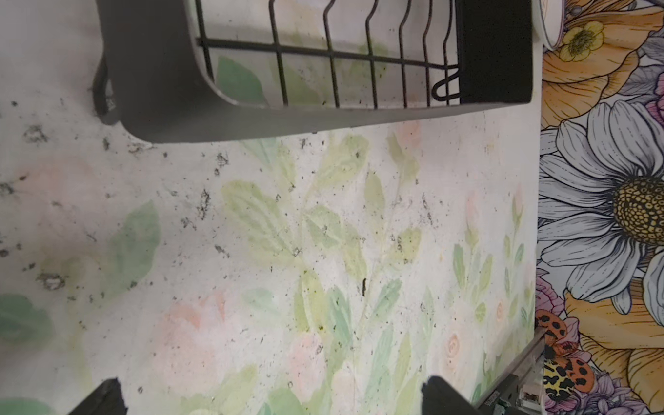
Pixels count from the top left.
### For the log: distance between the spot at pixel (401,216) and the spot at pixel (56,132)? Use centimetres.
About 23.1 centimeters

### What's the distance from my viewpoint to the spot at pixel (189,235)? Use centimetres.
About 13.4 centimeters

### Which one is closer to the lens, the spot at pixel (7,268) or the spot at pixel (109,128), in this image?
The spot at pixel (7,268)

